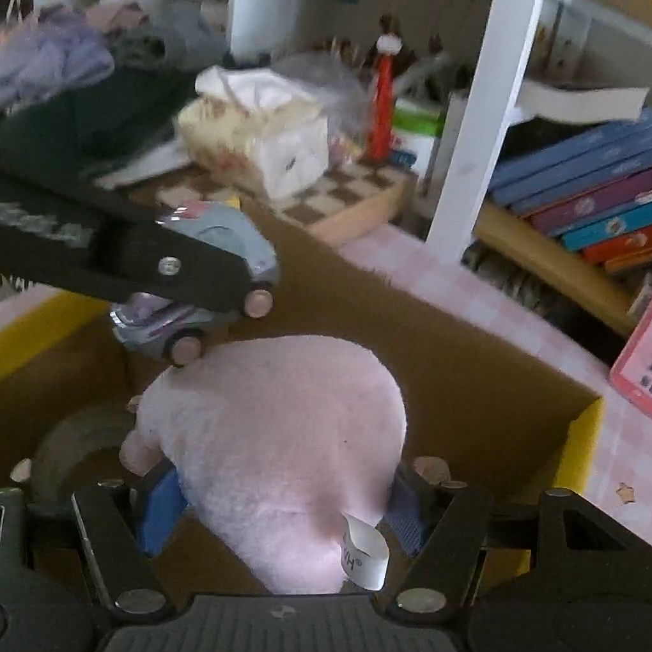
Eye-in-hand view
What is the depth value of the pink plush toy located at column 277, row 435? 11 centimeters
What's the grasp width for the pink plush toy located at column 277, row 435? 7 centimeters
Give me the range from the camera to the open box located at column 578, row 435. 19 centimeters
